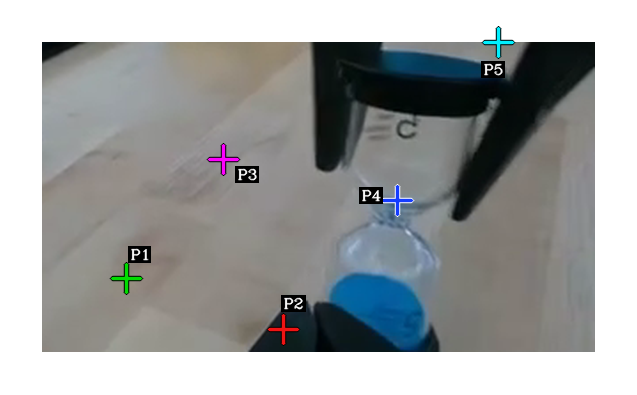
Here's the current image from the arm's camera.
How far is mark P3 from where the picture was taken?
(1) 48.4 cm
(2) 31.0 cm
2
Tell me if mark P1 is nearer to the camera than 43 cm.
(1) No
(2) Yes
2
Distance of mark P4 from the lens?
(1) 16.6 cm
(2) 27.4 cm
1
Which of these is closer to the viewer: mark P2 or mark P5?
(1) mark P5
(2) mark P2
2
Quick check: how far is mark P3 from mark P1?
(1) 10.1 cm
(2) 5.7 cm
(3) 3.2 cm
1
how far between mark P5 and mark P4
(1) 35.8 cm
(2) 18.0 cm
1
